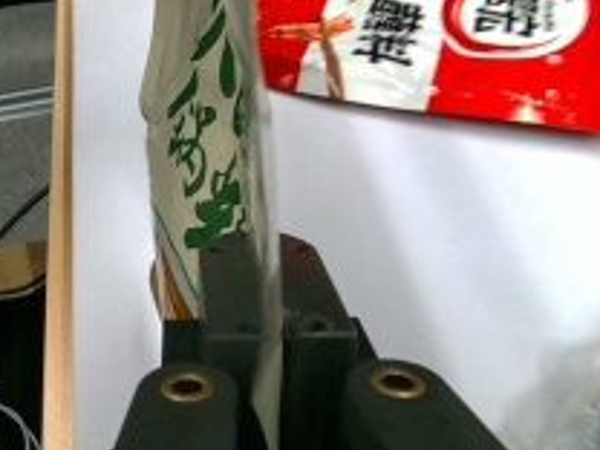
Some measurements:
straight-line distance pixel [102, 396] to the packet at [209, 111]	5.8 inches
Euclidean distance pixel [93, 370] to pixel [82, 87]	6.1 inches
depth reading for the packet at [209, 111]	3.9 inches
